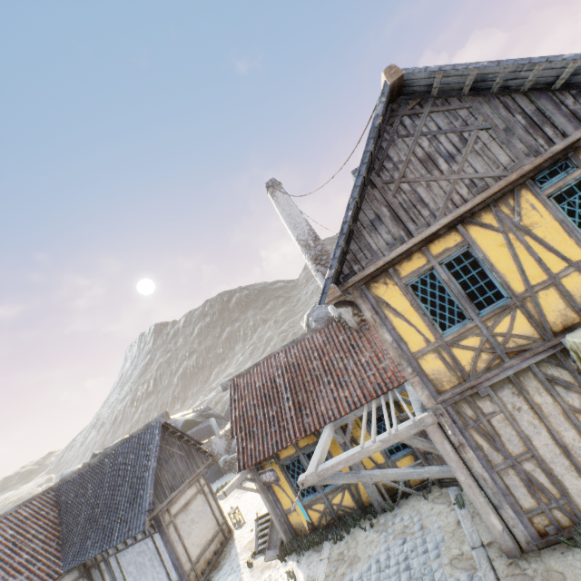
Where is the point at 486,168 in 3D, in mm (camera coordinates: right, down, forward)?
(3780, -2359, 5613)

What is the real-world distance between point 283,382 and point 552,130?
9940 mm

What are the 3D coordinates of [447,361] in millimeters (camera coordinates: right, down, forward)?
(3156, 1436, 5855)

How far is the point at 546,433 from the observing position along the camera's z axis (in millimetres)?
5391

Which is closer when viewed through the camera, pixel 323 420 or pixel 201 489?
pixel 323 420

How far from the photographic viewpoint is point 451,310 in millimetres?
5895

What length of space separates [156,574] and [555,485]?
43.0 ft

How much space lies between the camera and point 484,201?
5.76 meters

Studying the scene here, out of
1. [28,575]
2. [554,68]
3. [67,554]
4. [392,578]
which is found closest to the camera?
[554,68]

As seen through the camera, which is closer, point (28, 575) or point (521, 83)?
point (521, 83)

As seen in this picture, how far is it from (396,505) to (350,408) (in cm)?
303

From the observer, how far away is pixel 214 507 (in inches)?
513

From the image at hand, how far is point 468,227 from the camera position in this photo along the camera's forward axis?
231 inches

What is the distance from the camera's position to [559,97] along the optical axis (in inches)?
210

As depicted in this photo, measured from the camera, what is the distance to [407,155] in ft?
19.7

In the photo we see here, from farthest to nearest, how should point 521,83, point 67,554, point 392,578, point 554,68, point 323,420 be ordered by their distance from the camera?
1. point 67,554
2. point 323,420
3. point 392,578
4. point 521,83
5. point 554,68

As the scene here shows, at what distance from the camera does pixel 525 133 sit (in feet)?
17.9

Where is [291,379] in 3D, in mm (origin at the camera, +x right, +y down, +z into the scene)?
(52, 3371, 11062)

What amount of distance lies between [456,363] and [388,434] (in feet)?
6.61

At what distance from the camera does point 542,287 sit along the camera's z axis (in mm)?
5461

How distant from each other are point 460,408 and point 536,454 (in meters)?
1.40

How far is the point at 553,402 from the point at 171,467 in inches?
526

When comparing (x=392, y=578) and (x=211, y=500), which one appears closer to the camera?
(x=392, y=578)
